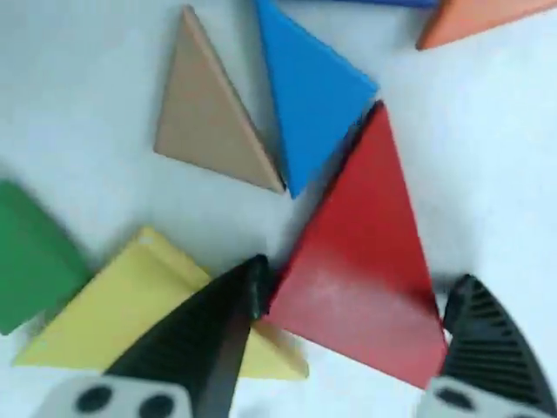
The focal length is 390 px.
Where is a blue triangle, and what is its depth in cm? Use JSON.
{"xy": [322, 95], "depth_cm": 8.8}
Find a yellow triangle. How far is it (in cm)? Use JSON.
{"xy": [151, 278], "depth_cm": 12.2}
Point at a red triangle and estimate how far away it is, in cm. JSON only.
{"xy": [354, 293], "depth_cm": 11.7}
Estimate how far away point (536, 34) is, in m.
0.084
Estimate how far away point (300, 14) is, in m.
0.087
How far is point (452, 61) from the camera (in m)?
0.089
